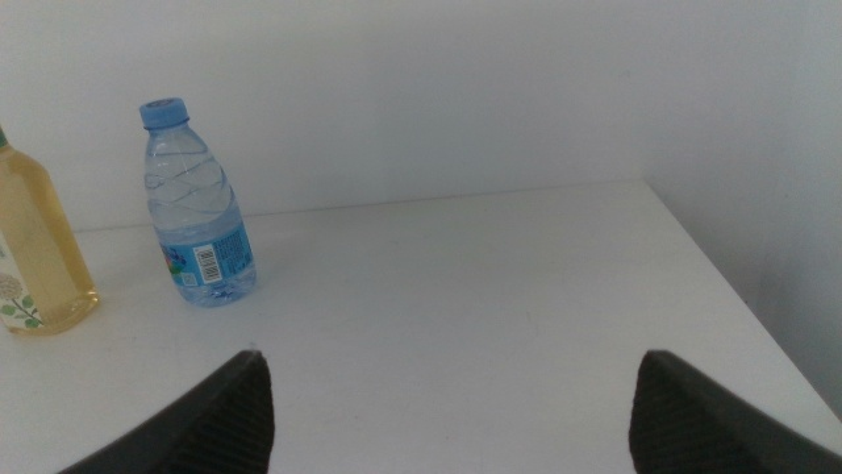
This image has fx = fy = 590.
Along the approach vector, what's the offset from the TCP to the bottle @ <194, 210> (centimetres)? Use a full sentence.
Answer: Along where the gripper points, the separation between its tips and the bottle @ <194, 210> is 33.8 centimetres.
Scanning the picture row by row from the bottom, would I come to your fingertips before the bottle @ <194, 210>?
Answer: Yes.
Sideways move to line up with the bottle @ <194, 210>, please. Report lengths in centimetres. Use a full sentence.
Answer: In the left-right direction, the bottle @ <194, 210> is displaced from the claw by 18.3 centimetres to the left.
